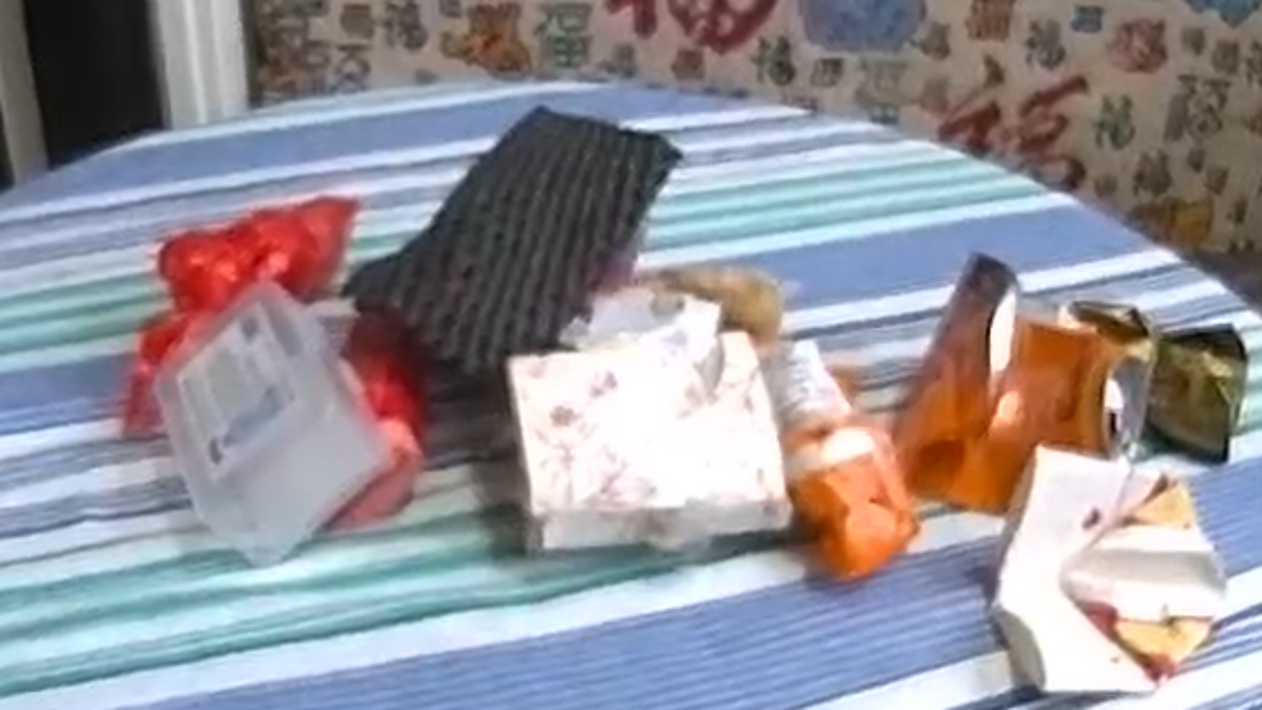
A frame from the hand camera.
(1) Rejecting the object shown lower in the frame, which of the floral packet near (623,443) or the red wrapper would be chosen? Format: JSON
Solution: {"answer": "the red wrapper"}
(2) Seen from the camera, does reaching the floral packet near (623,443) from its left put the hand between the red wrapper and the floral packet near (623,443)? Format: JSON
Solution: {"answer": "yes"}
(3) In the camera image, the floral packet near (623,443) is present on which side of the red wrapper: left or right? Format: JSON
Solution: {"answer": "right"}
